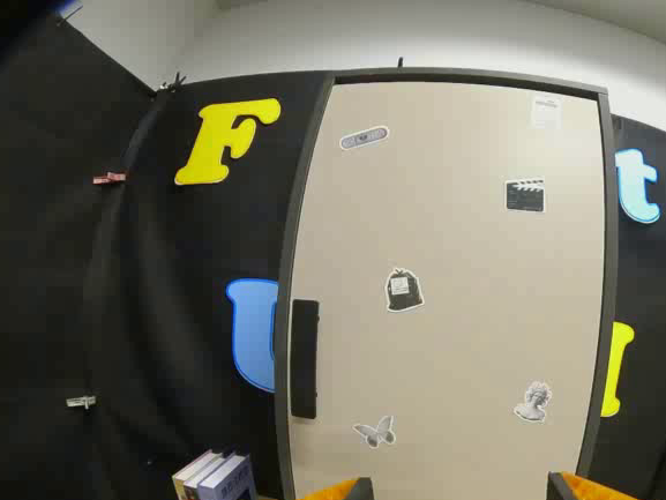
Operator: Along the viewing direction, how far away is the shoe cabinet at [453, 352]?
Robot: 14.3 inches
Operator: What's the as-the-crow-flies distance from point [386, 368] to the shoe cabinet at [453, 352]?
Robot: 3.0 inches
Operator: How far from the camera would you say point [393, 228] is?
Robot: 16.2 inches
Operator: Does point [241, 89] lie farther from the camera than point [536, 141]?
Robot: yes
